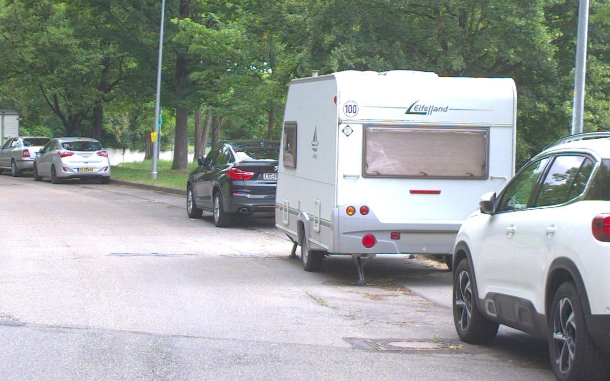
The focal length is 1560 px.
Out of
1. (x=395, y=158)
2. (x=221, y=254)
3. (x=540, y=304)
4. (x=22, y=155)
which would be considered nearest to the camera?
(x=540, y=304)

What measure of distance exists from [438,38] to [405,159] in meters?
11.7

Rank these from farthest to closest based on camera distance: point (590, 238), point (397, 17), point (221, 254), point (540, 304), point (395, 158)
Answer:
point (397, 17) > point (221, 254) > point (395, 158) > point (540, 304) > point (590, 238)

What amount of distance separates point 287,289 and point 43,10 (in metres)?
37.8

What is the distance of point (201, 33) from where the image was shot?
166ft

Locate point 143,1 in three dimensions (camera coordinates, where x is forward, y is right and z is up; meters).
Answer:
(52.22, -5.43, 6.31)

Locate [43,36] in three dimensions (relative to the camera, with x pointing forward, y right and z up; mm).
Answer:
(58804, -9913, 5814)

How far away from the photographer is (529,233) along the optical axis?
11.4 meters

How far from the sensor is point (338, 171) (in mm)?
18499

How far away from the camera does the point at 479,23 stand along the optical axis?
1142 inches

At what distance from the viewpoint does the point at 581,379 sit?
995 centimetres

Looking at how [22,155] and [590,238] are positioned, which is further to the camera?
[22,155]

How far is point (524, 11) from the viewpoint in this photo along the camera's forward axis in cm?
2619

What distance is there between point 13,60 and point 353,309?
45.2 meters

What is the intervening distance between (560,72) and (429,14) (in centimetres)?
293

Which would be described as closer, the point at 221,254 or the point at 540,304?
the point at 540,304

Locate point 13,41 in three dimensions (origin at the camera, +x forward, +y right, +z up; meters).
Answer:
(56.50, -10.60, 5.40)

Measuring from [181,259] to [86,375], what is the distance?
35.0ft

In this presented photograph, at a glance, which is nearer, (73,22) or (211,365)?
(211,365)

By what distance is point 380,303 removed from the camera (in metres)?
16.4

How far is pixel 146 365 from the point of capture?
11.2 metres

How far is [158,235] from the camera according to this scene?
2635 centimetres

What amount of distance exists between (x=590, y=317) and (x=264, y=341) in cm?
364
